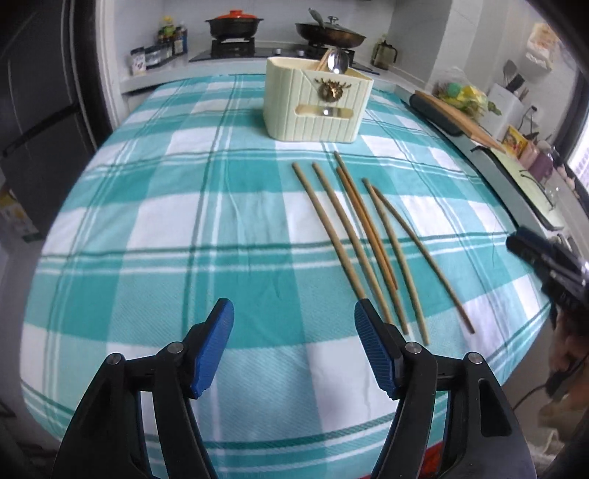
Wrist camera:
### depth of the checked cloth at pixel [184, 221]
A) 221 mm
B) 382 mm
A) 221 mm

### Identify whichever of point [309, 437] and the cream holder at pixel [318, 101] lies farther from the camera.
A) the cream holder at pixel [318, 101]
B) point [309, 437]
A) the cream holder at pixel [318, 101]

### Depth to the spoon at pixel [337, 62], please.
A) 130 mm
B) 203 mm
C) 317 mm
C) 317 mm

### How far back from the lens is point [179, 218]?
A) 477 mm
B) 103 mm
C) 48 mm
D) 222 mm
D) 222 mm

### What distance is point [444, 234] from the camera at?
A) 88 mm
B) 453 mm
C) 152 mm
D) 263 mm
D) 263 mm

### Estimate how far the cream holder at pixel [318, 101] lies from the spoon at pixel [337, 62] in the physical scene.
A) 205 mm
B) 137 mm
B) 137 mm

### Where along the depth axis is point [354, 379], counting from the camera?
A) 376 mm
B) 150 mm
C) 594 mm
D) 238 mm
B) 150 mm

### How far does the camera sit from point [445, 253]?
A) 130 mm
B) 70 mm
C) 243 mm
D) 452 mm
C) 243 mm

